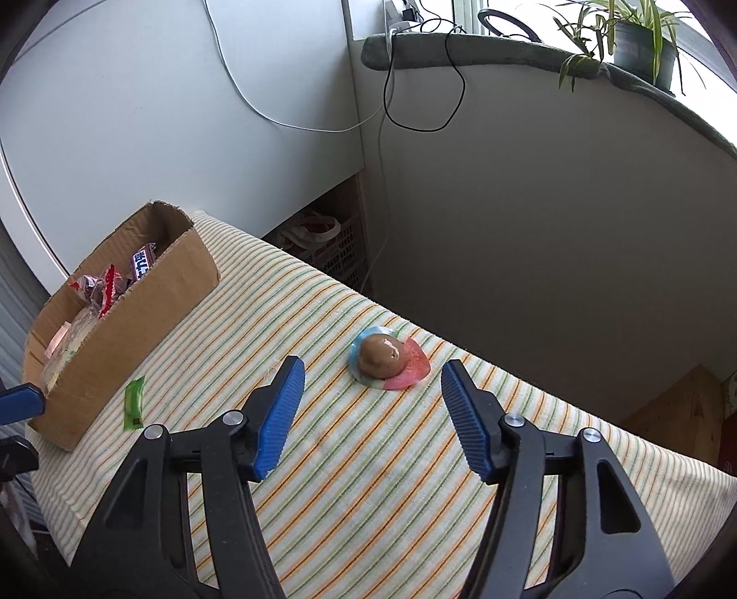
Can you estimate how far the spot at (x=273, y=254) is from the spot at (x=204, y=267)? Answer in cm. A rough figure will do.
7

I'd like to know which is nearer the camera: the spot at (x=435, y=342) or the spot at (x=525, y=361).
spot at (x=435, y=342)

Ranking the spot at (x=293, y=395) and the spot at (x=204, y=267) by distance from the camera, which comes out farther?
spot at (x=204, y=267)

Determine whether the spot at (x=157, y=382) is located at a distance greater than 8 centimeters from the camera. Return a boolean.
True

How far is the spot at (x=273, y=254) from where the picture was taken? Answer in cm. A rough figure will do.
25

